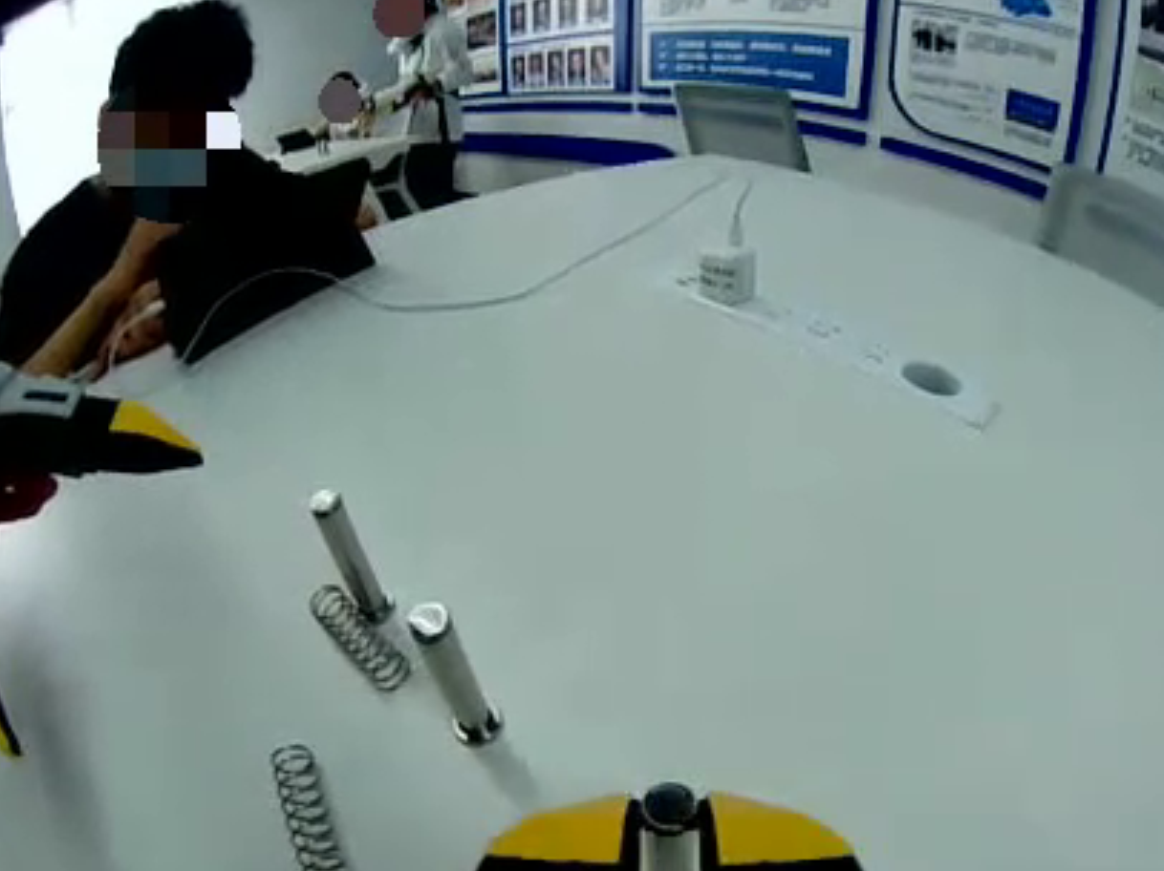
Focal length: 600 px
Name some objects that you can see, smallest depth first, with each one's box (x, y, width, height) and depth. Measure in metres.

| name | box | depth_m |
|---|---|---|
| metal coil spring | [310, 584, 100, 106] | 0.199 |
| white power strip | [671, 272, 330, 158] | 0.357 |
| white charger plug | [700, 183, 57, 124] | 0.412 |
| black laptop | [158, 152, 215, 209] | 0.421 |
| grey chair | [674, 83, 137, 89] | 1.323 |
| grey chair | [370, 146, 51, 75] | 1.863 |

